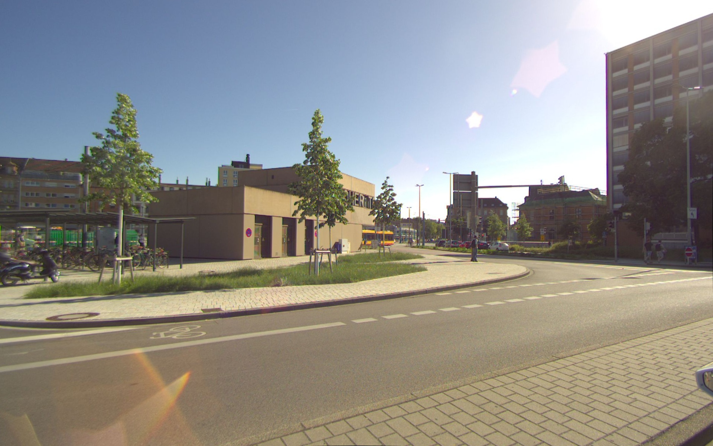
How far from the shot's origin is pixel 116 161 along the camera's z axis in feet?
35.3

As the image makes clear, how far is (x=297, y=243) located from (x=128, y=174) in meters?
17.8

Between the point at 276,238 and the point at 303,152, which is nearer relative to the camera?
the point at 303,152

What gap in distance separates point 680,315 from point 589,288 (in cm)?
377

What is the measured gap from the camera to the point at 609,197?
73.0 m

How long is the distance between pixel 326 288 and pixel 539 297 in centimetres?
532

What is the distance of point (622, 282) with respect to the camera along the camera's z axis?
1166 cm

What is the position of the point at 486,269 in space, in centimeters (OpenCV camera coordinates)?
(556, 184, 1595)

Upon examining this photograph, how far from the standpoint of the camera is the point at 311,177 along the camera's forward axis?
14.4 meters

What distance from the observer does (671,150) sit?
136ft

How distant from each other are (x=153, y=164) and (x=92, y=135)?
180 centimetres

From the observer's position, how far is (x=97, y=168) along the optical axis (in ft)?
37.5

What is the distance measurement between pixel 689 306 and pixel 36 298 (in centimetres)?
1473

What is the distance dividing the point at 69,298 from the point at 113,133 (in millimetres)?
5216

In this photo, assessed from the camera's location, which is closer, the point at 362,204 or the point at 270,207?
the point at 270,207

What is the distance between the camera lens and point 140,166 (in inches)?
449

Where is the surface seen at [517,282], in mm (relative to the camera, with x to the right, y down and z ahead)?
(5101, 1748, 11760)

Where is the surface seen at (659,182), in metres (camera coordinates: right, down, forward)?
(34.61, -4.79, 42.13)

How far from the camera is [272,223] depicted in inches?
1022

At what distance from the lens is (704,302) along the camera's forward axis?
25.6 feet

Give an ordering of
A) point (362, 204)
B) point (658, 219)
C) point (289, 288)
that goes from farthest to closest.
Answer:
point (658, 219) > point (362, 204) > point (289, 288)

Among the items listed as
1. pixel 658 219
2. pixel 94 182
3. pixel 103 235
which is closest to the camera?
pixel 94 182

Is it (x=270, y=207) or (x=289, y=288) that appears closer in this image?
(x=289, y=288)
